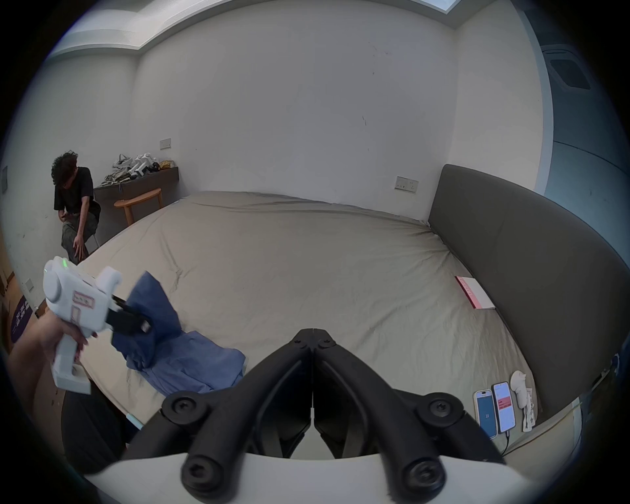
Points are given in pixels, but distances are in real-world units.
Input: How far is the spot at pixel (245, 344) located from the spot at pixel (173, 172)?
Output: around 177.7 centimeters
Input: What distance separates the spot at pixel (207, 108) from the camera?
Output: around 106.3 centimeters
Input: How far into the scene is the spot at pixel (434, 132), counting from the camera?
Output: around 98.9 centimeters
